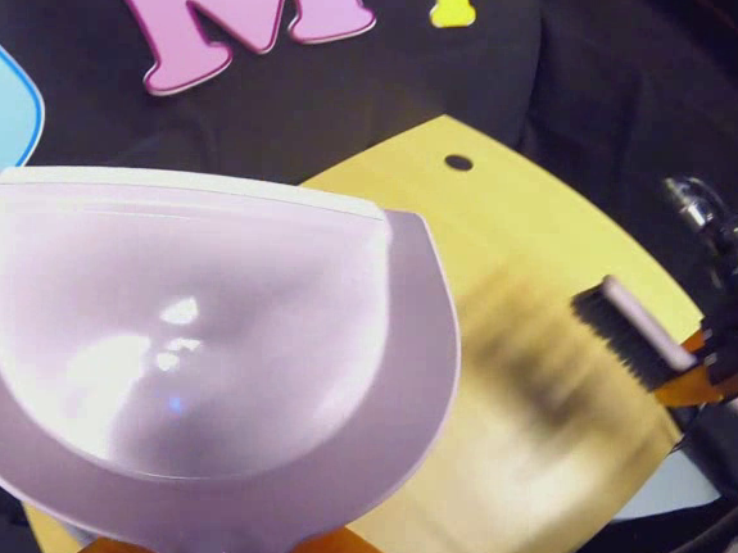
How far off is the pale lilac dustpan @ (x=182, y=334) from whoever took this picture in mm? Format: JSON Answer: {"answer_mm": 150}
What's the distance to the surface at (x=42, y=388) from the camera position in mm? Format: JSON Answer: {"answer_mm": 108}
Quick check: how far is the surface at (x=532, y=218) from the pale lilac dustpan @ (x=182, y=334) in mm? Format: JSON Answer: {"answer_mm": 705}
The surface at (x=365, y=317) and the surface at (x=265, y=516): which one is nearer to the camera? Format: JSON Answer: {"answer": "surface at (x=265, y=516)"}
